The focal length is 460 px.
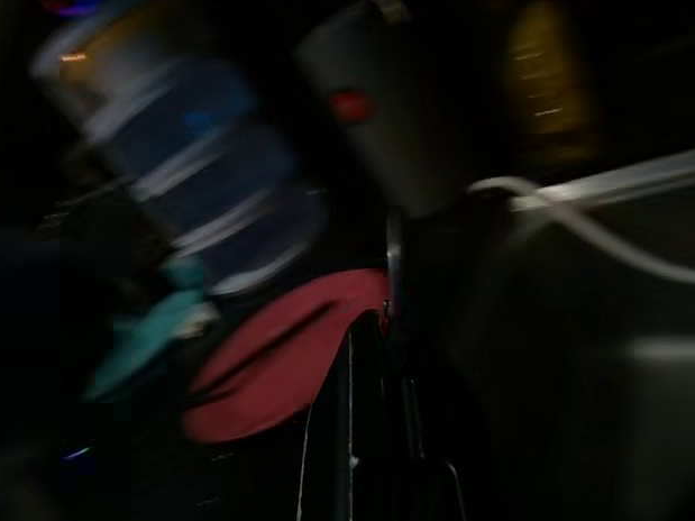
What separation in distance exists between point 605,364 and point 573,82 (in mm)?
282

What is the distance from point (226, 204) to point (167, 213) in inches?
3.43

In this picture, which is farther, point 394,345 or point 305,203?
point 305,203

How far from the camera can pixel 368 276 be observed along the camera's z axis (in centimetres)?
44.3

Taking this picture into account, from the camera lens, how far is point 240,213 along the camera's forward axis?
0.615 metres

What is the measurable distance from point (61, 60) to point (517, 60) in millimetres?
540

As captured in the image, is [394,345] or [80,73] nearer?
[394,345]

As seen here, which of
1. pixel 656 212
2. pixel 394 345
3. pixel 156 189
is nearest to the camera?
pixel 394 345

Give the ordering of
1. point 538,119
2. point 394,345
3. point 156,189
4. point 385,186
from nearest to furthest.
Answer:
point 394,345 < point 538,119 < point 385,186 < point 156,189

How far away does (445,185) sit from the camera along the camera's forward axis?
49.5 centimetres

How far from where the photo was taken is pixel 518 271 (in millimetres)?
430

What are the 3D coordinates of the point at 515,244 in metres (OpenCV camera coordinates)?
(0.164, -0.016, 0.440)

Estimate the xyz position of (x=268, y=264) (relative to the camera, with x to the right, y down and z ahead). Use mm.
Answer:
(-111, 5, 641)

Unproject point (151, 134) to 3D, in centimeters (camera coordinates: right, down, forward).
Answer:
(-25.6, -16.5, 58.4)

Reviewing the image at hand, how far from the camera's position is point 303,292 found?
49.8cm

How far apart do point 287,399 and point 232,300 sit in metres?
0.324

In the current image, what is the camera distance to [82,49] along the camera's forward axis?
0.546m

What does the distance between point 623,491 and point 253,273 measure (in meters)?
0.486

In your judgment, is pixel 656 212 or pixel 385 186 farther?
pixel 385 186

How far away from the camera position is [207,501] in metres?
0.327

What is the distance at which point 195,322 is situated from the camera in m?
0.644

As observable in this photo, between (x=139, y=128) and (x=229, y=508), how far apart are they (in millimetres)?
475

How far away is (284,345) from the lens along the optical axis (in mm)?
447
